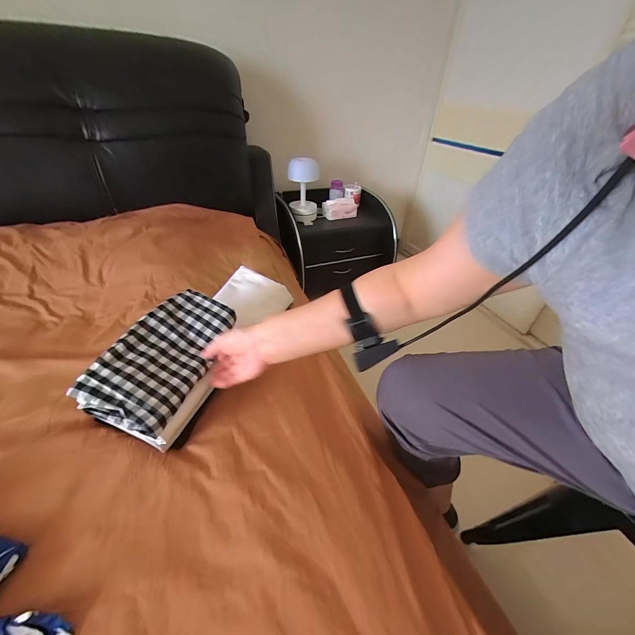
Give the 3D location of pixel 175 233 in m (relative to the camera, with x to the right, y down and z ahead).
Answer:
(-0.410, -0.241, 0.825)

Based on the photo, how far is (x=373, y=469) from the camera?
46.6 cm

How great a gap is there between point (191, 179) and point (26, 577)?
41.51 inches

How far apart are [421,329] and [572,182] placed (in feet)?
0.84

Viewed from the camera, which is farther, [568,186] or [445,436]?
[445,436]

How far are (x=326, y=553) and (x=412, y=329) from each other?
0.31 m

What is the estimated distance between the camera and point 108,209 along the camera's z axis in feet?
3.20

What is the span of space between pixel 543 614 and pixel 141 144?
1.79 meters

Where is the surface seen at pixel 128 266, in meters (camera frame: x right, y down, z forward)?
(-0.490, -0.132, 0.743)

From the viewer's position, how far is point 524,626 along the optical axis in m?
0.80

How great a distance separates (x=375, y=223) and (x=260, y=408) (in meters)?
1.16

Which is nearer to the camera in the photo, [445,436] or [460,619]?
[460,619]

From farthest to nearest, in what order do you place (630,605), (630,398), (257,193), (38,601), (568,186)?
(257,193)
(630,605)
(38,601)
(630,398)
(568,186)

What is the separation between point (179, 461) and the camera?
1.443 feet

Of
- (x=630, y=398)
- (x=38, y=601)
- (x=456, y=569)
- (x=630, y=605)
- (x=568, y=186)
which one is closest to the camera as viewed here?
(x=568, y=186)

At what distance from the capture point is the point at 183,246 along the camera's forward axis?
80.4cm

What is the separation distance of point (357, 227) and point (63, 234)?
109.1cm

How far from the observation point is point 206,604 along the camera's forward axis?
1.043 ft

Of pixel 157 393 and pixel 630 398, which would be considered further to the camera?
pixel 157 393

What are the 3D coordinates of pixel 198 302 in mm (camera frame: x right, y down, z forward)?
(-228, -29, 551)

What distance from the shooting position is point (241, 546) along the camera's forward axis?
35.7cm

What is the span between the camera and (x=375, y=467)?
1.541ft

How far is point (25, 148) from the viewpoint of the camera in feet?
2.48
